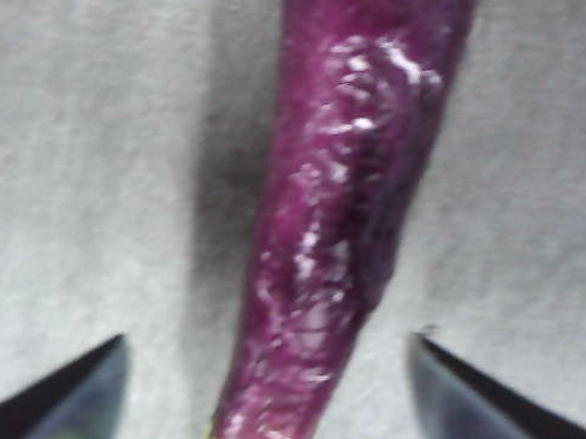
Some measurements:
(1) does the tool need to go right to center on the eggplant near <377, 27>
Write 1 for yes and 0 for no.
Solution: 1
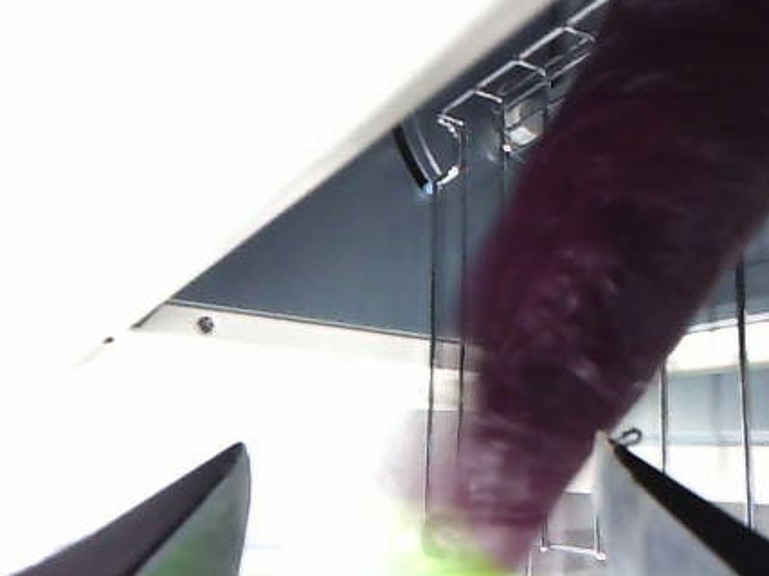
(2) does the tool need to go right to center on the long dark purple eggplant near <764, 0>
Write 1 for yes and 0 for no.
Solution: 1
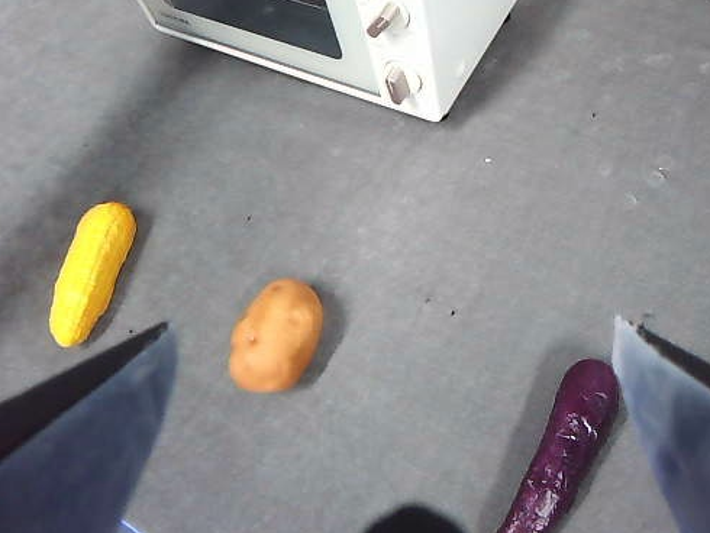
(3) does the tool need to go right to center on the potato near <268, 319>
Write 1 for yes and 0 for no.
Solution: 0
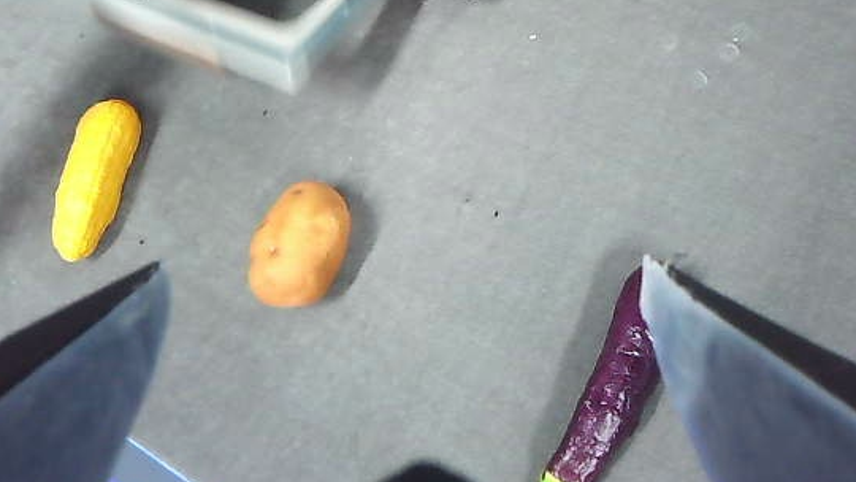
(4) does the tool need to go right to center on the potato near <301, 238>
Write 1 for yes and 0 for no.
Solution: 0
